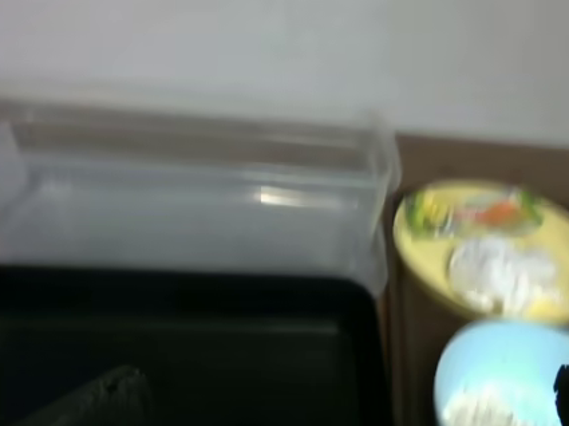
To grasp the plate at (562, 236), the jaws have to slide right.
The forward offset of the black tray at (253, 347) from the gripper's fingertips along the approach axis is 15 cm.
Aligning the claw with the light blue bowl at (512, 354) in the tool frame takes 11 cm right and 12 cm down.
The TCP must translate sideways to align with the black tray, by 6 cm left.
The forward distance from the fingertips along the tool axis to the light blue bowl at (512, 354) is 15 cm.
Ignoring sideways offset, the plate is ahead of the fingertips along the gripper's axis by 30 cm.
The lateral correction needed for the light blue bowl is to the right.
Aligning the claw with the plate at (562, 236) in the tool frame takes 20 cm right and 11 cm down.
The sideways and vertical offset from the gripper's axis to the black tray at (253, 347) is 6 cm left and 12 cm down.
